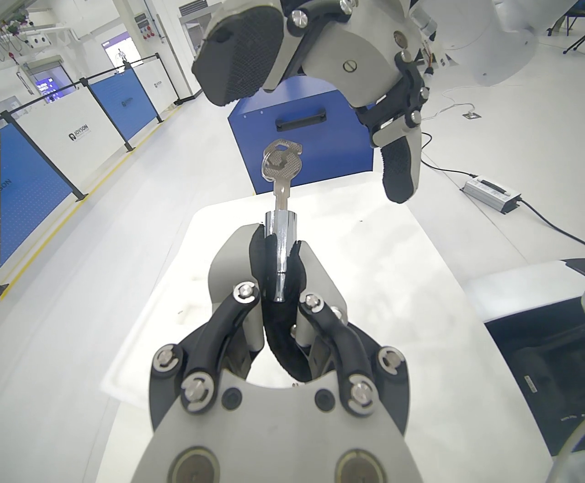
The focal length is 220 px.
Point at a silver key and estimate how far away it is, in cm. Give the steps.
Position in the image: (281, 165)
Edge pixels: (261, 171), (294, 176)
Apparent size = √((294 - 261)² + (176 - 171)²) = 33 px
Actual size ≈ 2.1 cm
Distance = focal length · actual size / apparent size = 220 · 2.1 / 33 = 14.0 cm
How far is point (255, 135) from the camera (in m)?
0.64
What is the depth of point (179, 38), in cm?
469.7
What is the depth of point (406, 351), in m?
0.31
